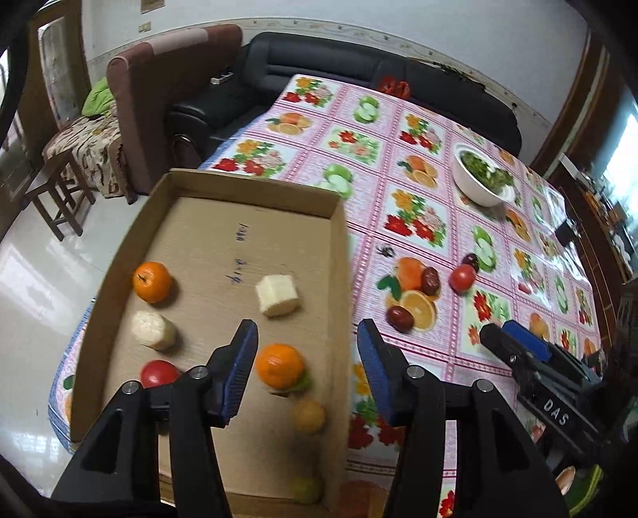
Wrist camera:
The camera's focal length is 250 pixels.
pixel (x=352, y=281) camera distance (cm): 25
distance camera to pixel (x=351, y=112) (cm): 42
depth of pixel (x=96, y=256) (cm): 103
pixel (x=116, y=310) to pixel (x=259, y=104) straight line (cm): 146
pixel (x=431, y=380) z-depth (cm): 7
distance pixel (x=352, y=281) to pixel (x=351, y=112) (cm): 36
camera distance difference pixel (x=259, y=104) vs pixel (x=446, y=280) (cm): 98
